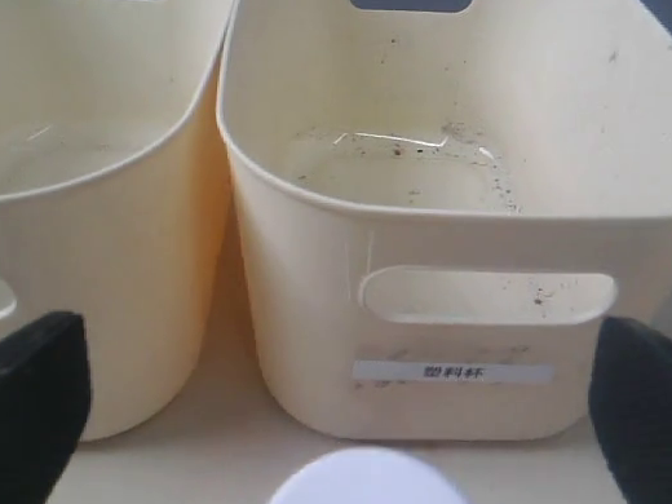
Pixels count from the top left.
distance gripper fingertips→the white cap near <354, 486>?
approx. 0.023 m
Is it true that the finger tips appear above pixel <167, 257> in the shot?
no
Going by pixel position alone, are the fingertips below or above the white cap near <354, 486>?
above
